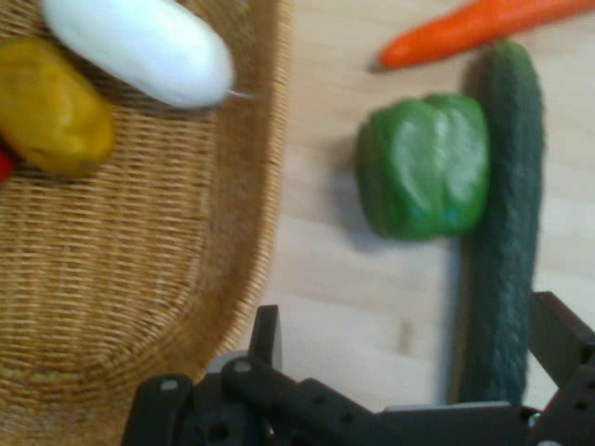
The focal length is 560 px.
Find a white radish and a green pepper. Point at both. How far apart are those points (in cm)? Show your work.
White radish: at (152, 44), depth: about 31.1 cm
Green pepper: at (422, 157), depth: about 30.4 cm
Gap across the image: about 16.0 cm
Depth gap = 31.1 - 30.4 = 0.7 cm
Distance = sqrt(gap across the image^2 + depth gap^2) = sqrt(16.0^2 + 0.7^2) = 16.0 cm
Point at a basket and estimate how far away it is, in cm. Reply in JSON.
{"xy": [135, 265], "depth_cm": 34.0}
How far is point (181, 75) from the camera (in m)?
0.319
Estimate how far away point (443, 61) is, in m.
0.378
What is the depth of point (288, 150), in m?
0.363
